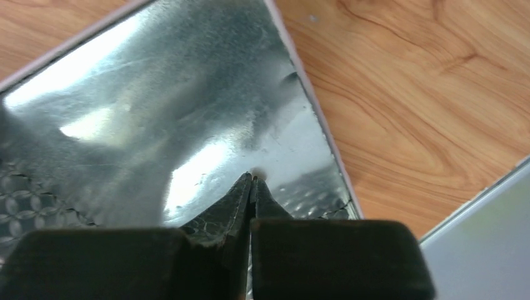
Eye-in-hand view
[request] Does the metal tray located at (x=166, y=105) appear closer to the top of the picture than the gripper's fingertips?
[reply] Yes.
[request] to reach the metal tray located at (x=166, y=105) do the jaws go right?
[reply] No.
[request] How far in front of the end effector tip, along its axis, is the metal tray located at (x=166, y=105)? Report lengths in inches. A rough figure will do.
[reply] 1
